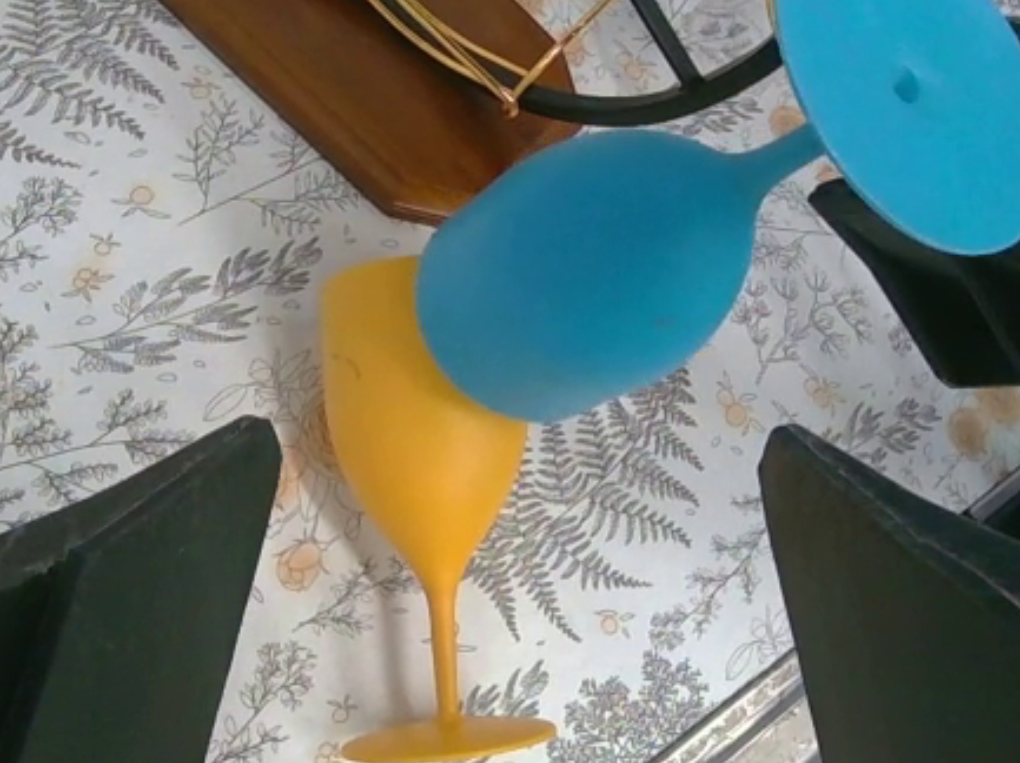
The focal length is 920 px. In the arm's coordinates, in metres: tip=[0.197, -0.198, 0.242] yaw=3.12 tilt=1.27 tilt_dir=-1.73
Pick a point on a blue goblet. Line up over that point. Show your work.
Blue goblet: at (590, 271)
Where the gripper would land: (269, 574)
Error right in the picture ≈ 0.051 m
Error up in the picture ≈ 0.066 m
Picture right, in the arm's axes = (cos(yaw), sin(yaw)) = (cos(3.12), sin(3.12)) = (-1.000, 0.022)
Picture up, in the arm's axes = (-sin(yaw), cos(yaw)) = (-0.022, -1.000)
Move = error right × picture right + error up × picture up = 0.051 × (-1.000, 0.022) + 0.066 × (-0.022, -1.000) = (-0.052, -0.065) m
Goal = tip + move = (0.197, -0.198) + (-0.052, -0.065) = (0.145, -0.263) m
Distance to move = √((-0.052)² + (-0.065)²) = 0.083 m
Lined up already (within 0.02 m)? 0.083 ≥ 0.02, so no
